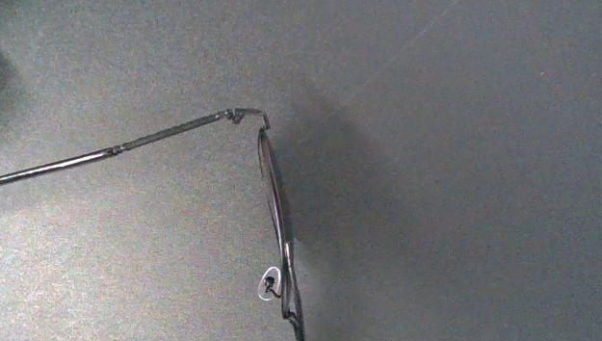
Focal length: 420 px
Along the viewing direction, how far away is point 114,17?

16.5 centimetres

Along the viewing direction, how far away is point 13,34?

16.0 centimetres

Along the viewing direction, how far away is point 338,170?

17.3 centimetres

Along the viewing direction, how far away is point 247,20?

17.0 centimetres

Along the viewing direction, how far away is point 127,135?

16.5 centimetres

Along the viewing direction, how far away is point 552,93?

18.2 centimetres

